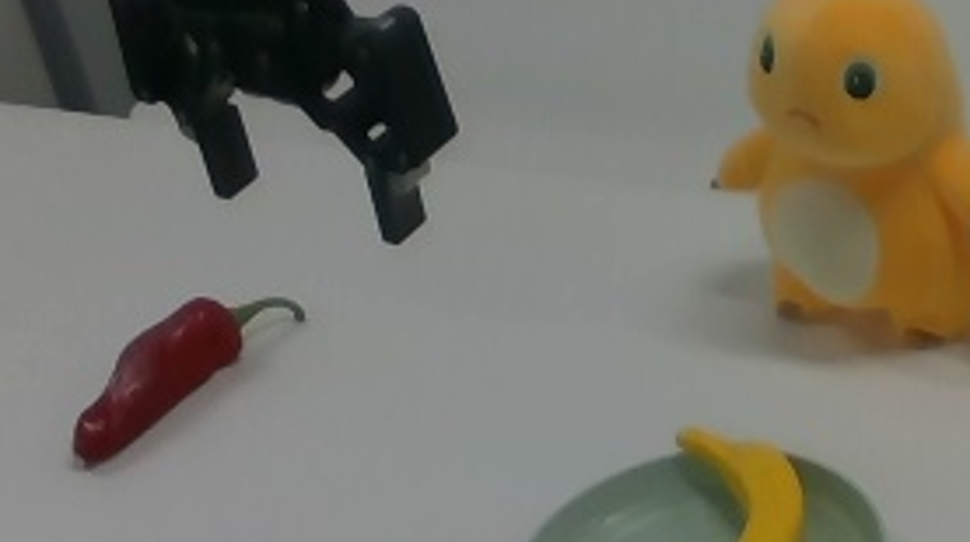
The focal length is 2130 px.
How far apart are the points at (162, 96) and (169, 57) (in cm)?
2.0
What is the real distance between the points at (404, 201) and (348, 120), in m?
0.042
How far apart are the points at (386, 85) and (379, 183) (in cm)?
5.5
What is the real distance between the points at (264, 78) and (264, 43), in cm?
2.4
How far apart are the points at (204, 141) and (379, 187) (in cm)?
9.4
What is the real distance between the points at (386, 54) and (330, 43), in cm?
2.7
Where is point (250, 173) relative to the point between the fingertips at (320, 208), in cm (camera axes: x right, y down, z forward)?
-3.5, -1.6, 2.2
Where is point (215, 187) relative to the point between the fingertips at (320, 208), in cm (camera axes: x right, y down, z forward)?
-4.7, -0.9, 0.9
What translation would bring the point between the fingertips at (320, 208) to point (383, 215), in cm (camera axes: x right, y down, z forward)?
3.4, 0.5, -3.8
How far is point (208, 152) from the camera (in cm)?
90.0
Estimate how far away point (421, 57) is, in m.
0.829
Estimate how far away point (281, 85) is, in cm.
83.8
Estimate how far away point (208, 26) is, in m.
0.849
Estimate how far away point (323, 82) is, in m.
0.842
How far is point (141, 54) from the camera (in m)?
0.881
